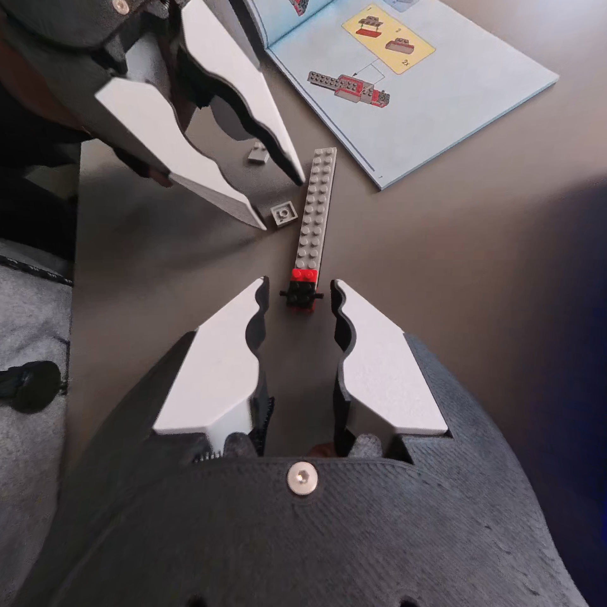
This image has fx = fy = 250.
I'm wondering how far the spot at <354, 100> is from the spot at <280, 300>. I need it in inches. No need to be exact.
7
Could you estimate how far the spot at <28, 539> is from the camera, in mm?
163
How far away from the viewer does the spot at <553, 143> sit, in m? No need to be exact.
0.15
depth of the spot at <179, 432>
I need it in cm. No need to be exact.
6
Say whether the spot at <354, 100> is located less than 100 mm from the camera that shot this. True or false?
false
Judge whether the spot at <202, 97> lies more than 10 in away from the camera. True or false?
false
